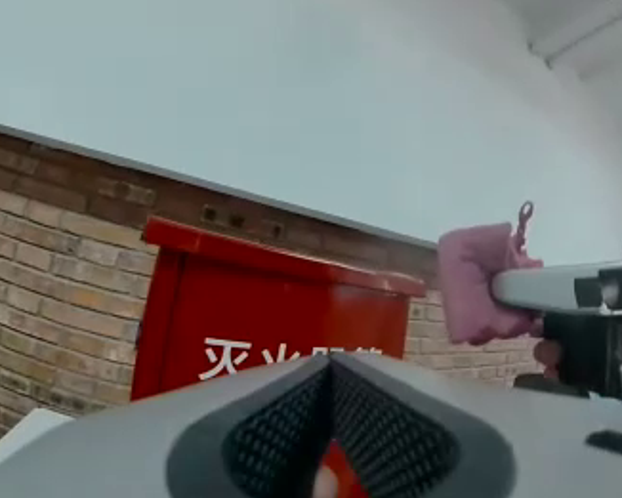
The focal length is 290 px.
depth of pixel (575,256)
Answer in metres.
1.219 metres from the camera.
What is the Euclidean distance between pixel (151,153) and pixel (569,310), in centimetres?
roughly 75.5 centimetres
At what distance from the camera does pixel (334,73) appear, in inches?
Somewhere near 30.6 inches.
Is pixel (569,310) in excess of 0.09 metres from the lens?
Yes.
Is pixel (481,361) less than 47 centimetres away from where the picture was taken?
No.
